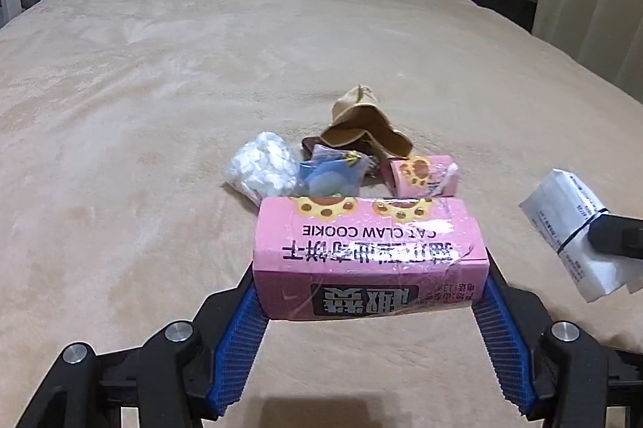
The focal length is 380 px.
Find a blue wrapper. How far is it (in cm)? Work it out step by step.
Position in the image: (333, 172)
Endpoints: (300, 169), (364, 179)
Span in the image = sqrt((364 - 300)^2 + (179 - 169)^2) = 65 px
Actual span ≈ 4.8 cm
Depth = focal length * actual span / span in the image = 380 * 4.8 / 65 = 28.1 cm
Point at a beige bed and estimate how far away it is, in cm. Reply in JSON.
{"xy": [126, 135], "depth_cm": 29.5}
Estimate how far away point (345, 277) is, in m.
0.095
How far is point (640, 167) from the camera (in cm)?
47.0
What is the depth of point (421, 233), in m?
0.103
